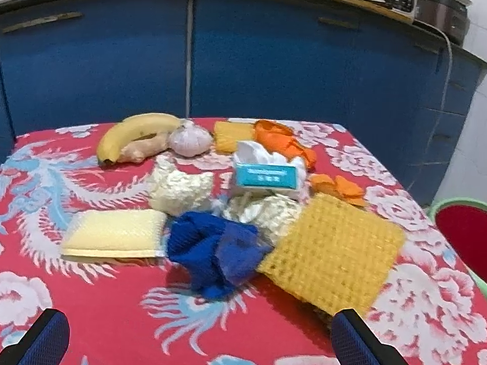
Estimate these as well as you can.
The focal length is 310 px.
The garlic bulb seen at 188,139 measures 2 inches across.
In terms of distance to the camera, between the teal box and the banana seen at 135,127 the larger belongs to the banana.
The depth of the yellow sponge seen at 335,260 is 8 inches.
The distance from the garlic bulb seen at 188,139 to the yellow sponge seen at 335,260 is 10 inches.
